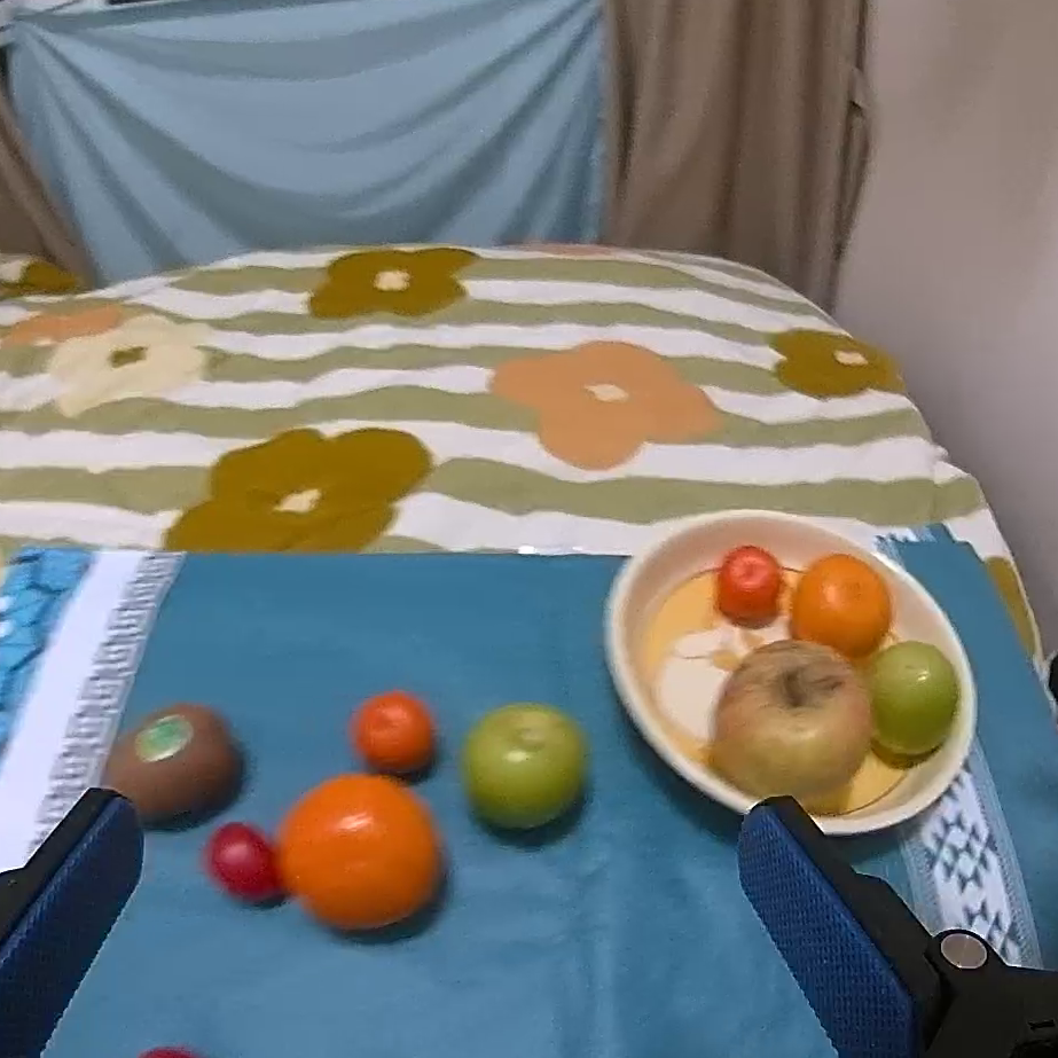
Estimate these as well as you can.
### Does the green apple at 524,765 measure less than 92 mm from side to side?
Yes

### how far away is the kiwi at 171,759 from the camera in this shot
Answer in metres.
0.281

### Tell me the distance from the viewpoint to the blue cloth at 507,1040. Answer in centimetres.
22.9

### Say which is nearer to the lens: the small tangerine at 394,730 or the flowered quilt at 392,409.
small tangerine

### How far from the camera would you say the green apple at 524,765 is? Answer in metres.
0.267

